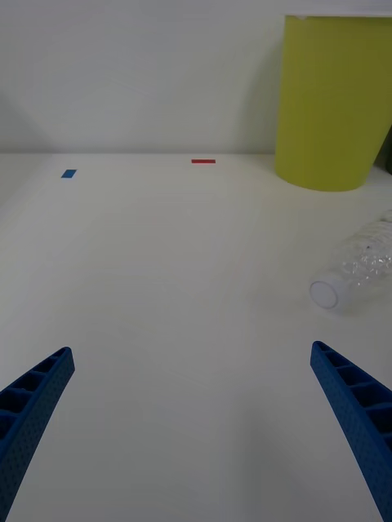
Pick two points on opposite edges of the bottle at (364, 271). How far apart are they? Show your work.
Real span ≈ 5.8 cm
Endpoints: (343, 242), (378, 290)
Apparent span = √((378 - 343)² + (290 - 242)²) = 59 px
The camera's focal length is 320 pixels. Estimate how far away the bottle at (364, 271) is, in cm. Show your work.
Depth = focal length · real span / apparent span = 320 · 5.8 / 59 = 31.5 cm
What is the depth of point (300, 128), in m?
0.480
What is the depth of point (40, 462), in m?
0.213
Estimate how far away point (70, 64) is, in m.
0.553
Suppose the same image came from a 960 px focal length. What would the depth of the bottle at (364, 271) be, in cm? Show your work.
Depth = focal length · real span / apparent span = 960 · 5.8 / 59 = 94.4 cm
